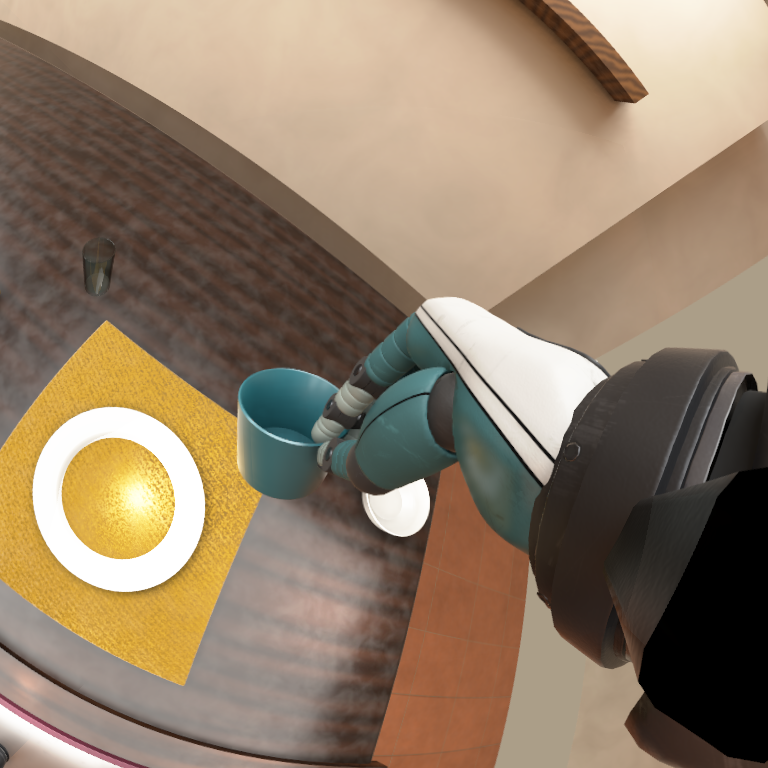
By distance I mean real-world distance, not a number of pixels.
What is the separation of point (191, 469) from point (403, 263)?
91.1 cm

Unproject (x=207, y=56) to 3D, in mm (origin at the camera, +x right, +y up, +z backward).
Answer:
(-562, 1043, -677)

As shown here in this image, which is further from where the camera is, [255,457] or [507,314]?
[507,314]

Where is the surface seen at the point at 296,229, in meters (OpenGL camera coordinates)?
(-0.268, 0.473, -0.990)

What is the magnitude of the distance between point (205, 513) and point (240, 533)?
70 mm

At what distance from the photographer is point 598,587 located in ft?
0.12

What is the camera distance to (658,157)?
0.63 meters

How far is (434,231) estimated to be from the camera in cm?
102.7

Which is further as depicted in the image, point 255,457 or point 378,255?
point 378,255

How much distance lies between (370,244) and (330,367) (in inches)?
19.98

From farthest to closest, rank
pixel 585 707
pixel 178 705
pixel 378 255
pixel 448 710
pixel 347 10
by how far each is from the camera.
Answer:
pixel 585 707 → pixel 448 710 → pixel 378 255 → pixel 347 10 → pixel 178 705

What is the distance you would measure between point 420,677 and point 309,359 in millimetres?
1856

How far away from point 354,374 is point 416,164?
95.8 cm

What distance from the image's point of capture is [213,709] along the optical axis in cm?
35.4

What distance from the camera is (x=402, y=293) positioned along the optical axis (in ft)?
5.55

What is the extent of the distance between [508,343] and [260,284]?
84.0 centimetres

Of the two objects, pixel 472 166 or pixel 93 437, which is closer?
pixel 93 437

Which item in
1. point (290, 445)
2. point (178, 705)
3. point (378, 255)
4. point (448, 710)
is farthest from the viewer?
point (448, 710)

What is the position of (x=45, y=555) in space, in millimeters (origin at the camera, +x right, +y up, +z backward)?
(-502, -254, -306)

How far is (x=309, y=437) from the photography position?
24.6cm

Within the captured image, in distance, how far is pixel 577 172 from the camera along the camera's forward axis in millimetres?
764

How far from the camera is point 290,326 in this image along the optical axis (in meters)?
0.82

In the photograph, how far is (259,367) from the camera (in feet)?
2.36
